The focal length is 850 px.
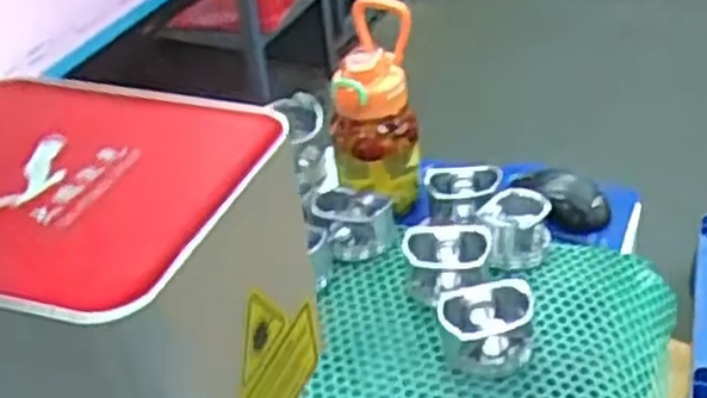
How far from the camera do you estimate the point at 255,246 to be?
0.319 meters

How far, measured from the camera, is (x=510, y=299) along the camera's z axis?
0.682 meters

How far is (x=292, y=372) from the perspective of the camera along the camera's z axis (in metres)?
0.295

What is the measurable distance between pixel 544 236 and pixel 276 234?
499mm

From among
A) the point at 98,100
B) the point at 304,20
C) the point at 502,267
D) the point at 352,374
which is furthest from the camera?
the point at 304,20

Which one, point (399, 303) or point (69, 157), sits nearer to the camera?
point (69, 157)

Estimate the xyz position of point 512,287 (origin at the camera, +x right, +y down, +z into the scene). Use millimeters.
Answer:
(129, 72, 682)

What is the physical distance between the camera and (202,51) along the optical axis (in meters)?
2.479

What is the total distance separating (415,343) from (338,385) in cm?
7.6

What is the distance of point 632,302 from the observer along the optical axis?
2.425 ft

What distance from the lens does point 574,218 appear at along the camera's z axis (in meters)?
0.826

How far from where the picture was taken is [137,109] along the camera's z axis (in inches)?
11.47

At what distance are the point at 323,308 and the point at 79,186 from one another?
0.507 metres

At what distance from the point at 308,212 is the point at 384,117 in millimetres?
129

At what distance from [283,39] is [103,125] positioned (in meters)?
2.692

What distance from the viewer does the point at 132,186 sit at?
26.0 cm

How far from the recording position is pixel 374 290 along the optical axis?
0.769 m

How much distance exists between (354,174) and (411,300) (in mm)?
198

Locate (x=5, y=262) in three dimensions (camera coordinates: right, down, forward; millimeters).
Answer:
(-94, 18, 244)

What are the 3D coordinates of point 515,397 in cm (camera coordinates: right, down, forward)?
(12.5, 15.3, 64.3)

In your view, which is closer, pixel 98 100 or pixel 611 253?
pixel 98 100

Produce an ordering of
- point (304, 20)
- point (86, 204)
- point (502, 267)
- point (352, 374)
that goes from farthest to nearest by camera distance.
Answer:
1. point (304, 20)
2. point (502, 267)
3. point (352, 374)
4. point (86, 204)

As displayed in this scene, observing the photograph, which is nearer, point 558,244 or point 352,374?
point 352,374
